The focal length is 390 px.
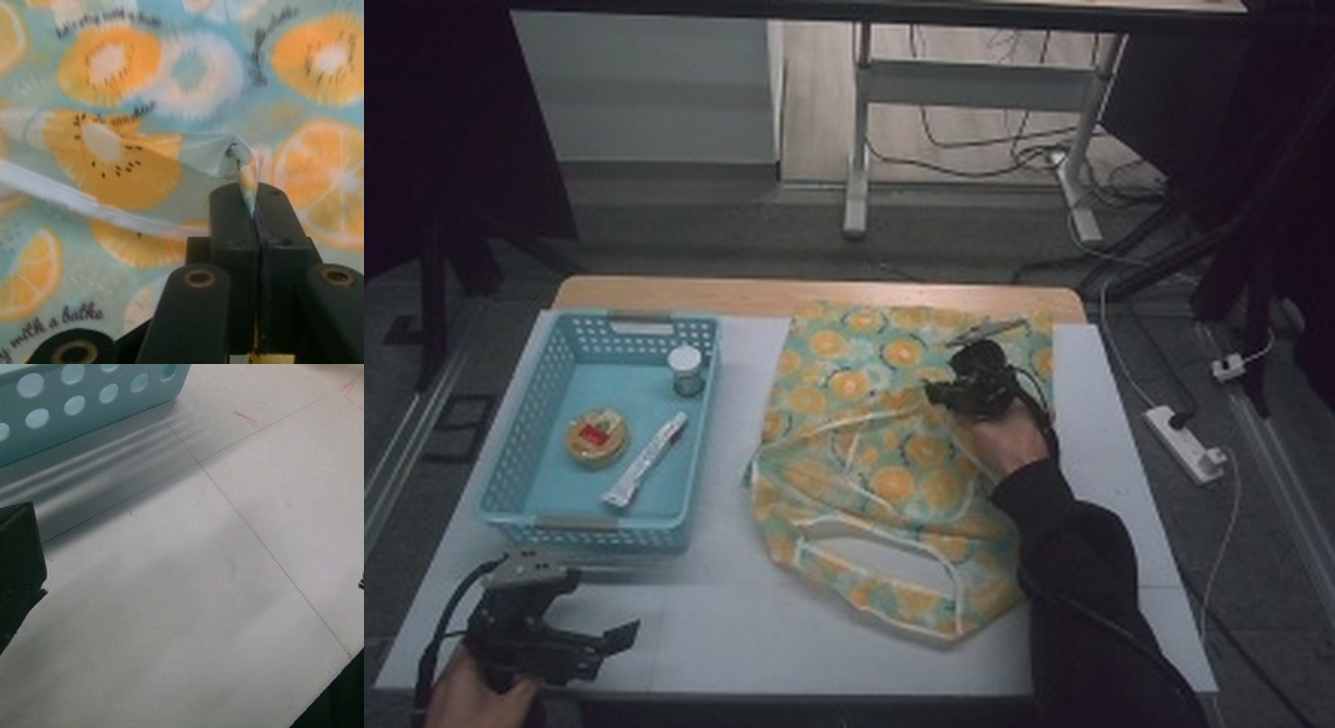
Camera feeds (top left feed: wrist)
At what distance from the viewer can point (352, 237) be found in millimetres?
126

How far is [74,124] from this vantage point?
14.1 centimetres

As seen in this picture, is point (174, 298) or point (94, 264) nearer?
point (174, 298)

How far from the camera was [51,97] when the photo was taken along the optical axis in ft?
0.56

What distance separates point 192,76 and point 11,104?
0.08 metres

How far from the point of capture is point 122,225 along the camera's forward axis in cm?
12.3

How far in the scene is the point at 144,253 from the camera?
0.386ft

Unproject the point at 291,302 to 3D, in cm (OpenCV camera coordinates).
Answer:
(2.2, 2.4, 7.7)

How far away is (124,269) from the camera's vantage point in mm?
132

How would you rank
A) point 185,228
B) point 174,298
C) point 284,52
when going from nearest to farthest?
point 174,298, point 185,228, point 284,52

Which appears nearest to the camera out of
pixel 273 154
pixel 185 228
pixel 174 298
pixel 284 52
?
pixel 174 298

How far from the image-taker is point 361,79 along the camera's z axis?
153 millimetres

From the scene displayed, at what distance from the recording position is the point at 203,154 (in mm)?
129

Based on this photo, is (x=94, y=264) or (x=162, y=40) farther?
(x=162, y=40)

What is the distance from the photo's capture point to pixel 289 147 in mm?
144

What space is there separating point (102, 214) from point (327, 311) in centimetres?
8.2

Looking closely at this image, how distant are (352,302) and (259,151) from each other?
0.290ft

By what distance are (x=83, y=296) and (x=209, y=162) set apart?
61 mm

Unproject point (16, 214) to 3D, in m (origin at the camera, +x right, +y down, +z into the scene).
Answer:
(-0.055, 0.011, 0.134)

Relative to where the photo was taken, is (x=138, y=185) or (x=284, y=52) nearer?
(x=138, y=185)

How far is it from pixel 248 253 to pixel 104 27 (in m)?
0.15

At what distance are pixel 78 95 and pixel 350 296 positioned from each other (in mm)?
139

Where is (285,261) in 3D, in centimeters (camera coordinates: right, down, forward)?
(2.1, 1.6, 7.7)
